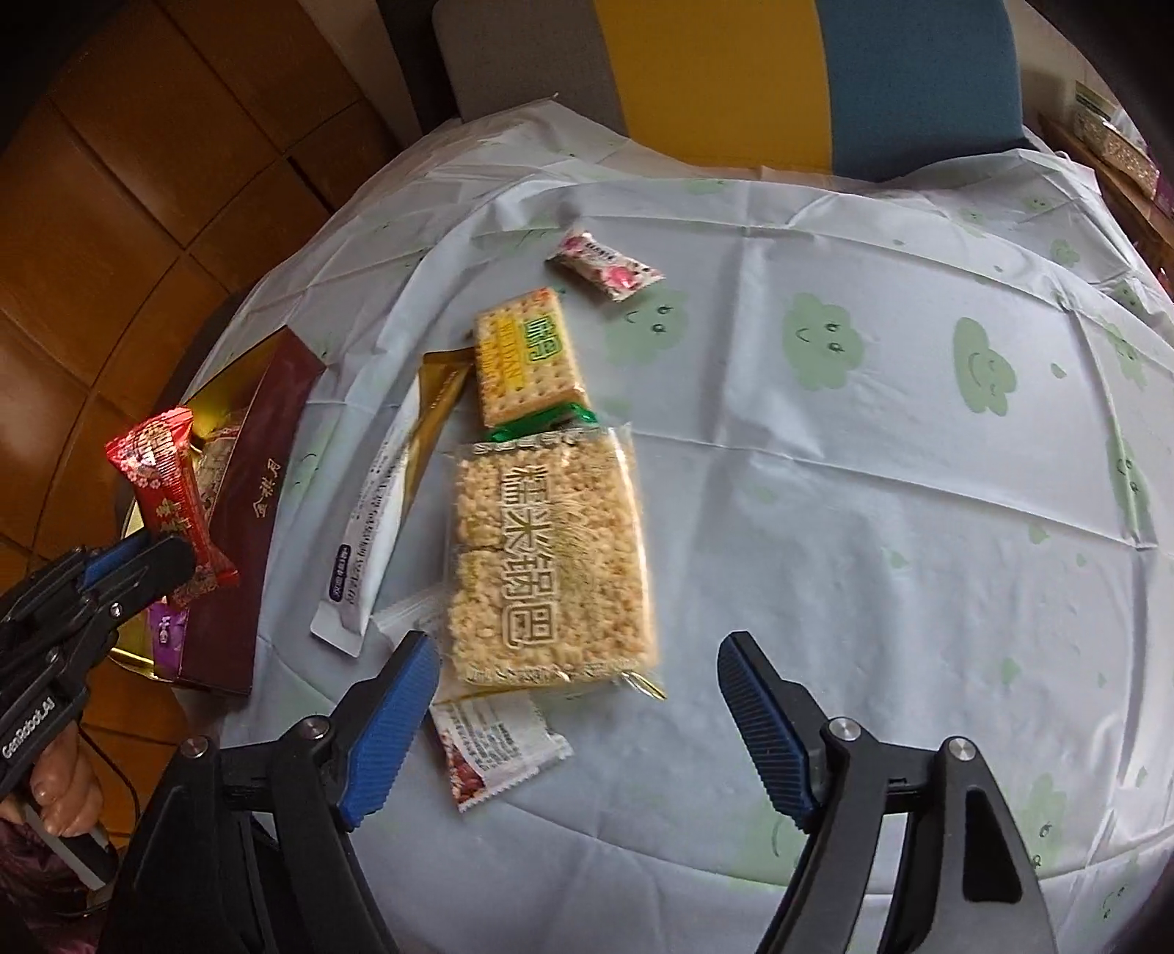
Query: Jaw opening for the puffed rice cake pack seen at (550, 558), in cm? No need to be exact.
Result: Approximately 7cm.
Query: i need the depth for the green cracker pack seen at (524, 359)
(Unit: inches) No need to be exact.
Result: Approximately 8in.
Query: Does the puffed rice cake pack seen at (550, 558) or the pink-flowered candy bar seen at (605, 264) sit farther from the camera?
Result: The pink-flowered candy bar.
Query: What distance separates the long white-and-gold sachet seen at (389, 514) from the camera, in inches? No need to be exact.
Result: Approximately 8in.
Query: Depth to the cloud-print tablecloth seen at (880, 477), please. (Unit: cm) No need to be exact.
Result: Approximately 16cm.
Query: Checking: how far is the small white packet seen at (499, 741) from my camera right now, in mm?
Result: Approximately 148mm.
